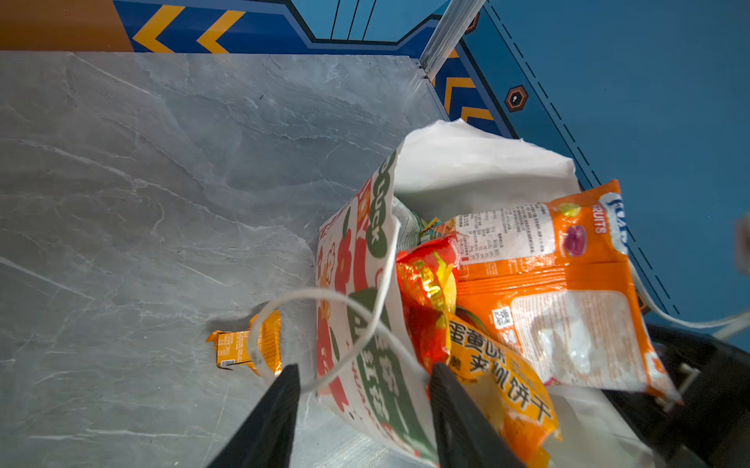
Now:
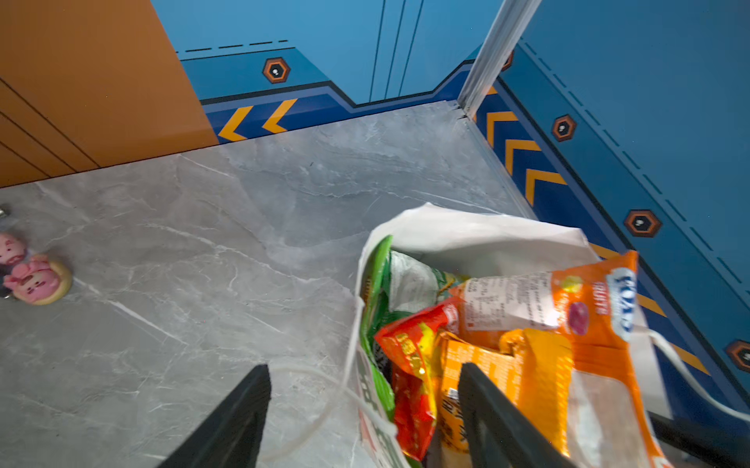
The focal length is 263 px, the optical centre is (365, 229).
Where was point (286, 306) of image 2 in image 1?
[230, 256]
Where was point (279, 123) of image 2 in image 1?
[219, 40]
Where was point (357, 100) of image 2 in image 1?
[317, 33]
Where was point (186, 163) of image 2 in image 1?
[82, 67]
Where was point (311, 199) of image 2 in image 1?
[261, 137]
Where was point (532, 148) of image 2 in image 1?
[485, 116]
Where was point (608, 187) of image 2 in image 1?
hidden
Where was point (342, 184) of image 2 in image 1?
[298, 126]
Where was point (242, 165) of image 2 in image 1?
[169, 84]
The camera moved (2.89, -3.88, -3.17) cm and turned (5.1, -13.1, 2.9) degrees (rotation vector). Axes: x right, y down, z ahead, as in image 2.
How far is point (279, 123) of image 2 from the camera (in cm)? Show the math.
Same point in image 1: (219, 40)
Lens distortion: small, but non-square pixels can throw off triangulation
Depth ≈ 54.2 cm
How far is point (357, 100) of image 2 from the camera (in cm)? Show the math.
Same point in image 1: (317, 33)
Lens distortion: small, but non-square pixels can throw off triangulation
Depth ≈ 56.8 cm
